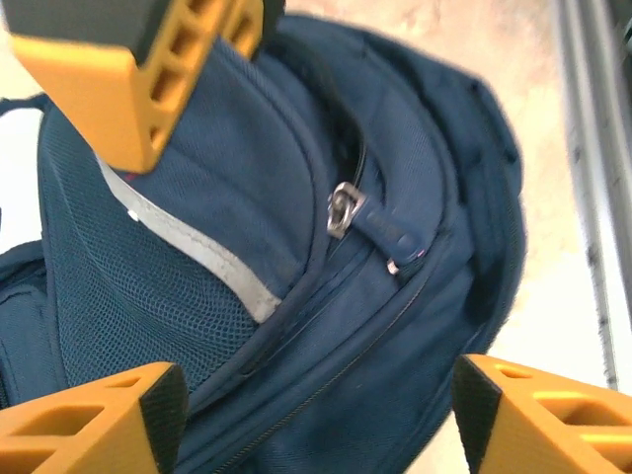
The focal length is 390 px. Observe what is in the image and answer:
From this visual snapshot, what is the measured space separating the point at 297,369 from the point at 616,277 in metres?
0.203

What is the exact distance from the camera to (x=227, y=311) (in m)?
0.118

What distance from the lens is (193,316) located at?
0.121 meters

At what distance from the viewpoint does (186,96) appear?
110 mm

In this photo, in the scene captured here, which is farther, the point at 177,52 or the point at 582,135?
the point at 582,135

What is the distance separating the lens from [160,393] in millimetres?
81

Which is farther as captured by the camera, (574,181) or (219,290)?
(574,181)

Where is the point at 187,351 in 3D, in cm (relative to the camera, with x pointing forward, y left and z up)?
(12.2, 4.0, -3.6)

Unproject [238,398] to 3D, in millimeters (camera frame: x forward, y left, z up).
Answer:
(129, 25, -54)

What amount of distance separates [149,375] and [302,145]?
0.069 metres

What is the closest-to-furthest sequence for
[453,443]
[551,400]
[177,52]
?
[551,400] → [177,52] → [453,443]

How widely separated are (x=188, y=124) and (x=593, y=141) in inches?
11.16

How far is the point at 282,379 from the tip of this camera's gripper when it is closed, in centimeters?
4.0

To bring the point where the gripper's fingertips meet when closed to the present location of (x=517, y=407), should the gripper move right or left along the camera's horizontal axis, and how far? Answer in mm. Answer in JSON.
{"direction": "right", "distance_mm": 33}

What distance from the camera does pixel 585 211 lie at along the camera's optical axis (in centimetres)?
24.4

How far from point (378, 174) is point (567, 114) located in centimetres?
22.2

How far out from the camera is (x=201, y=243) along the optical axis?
11.6 cm

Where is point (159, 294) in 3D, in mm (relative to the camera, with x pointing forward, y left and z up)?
(125, 50, -19)

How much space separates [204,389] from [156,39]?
97 mm

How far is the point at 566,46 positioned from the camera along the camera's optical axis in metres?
0.320

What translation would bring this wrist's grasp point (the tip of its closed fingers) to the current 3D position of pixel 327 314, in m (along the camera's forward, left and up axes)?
(0.039, -0.003, 0.008)

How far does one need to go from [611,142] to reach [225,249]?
0.940 ft

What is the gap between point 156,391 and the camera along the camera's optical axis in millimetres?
79

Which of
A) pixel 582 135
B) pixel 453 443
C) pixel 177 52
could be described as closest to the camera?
pixel 177 52

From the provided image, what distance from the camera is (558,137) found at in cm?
27.7

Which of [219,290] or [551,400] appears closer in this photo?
[551,400]

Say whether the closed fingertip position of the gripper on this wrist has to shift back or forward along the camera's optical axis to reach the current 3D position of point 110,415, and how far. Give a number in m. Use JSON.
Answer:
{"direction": "back", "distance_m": 0.027}
